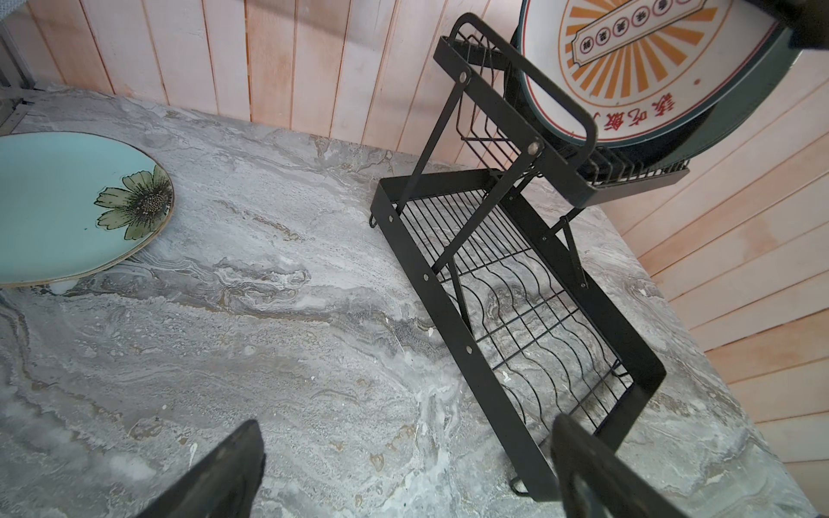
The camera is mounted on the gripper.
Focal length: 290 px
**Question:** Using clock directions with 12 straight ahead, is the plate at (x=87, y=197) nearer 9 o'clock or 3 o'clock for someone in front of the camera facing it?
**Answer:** 3 o'clock

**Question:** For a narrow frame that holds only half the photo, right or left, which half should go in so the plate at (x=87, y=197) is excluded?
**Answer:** right

